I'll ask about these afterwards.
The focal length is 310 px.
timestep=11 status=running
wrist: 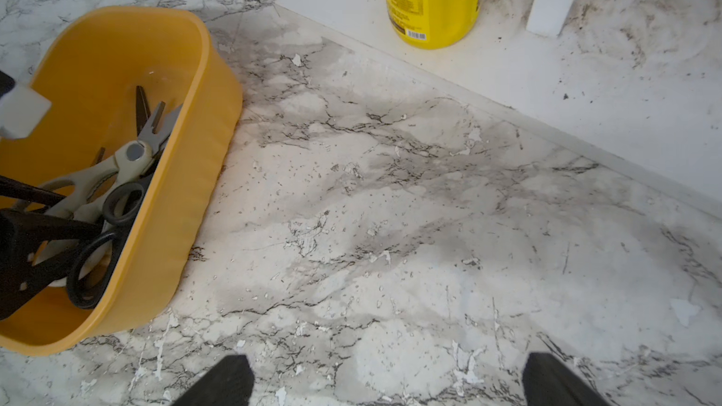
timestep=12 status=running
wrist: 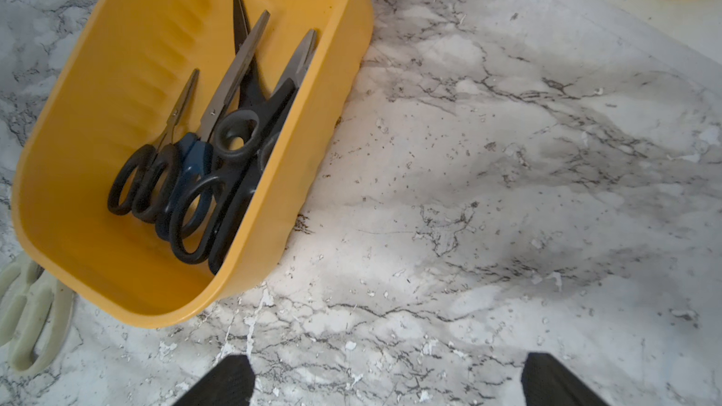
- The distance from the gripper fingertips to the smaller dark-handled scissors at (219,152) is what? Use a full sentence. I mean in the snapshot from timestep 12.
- The straight-line distance between the gripper tips and the smaller dark-handled scissors at (219,152) is 6.1 inches.
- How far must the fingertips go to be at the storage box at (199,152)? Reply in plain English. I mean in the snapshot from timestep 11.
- Distance from the fingertips to the storage box at (199,152): 8.5 inches.
